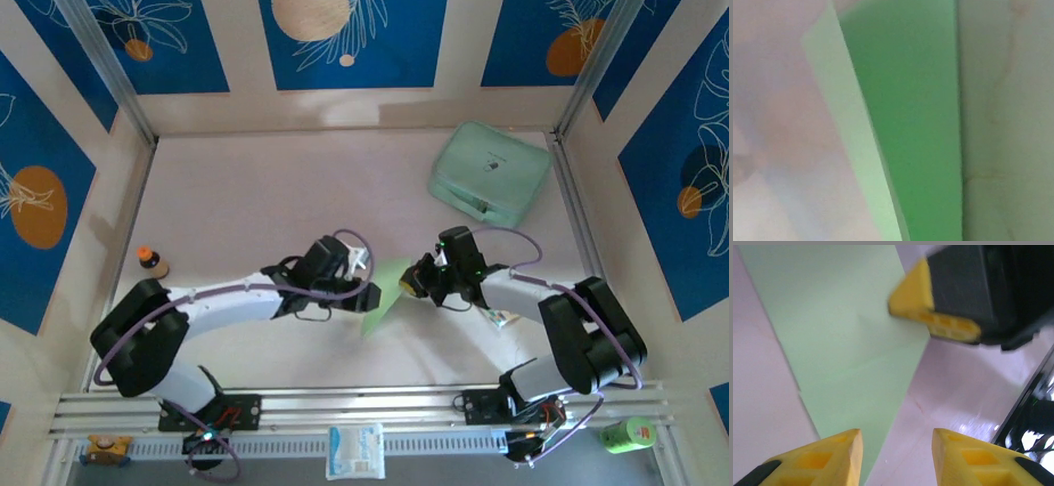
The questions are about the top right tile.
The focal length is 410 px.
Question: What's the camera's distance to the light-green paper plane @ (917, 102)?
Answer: Roughly 11.8 centimetres.

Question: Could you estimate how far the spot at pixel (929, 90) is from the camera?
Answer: The spot at pixel (929, 90) sits about 11.2 centimetres away.

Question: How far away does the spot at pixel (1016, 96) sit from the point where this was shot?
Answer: Approximately 9.2 centimetres.

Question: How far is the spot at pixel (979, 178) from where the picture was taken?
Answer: I'd estimate 11.3 centimetres.

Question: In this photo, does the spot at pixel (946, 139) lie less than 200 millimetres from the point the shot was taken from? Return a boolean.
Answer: true

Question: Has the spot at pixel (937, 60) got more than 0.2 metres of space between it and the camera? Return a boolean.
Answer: false

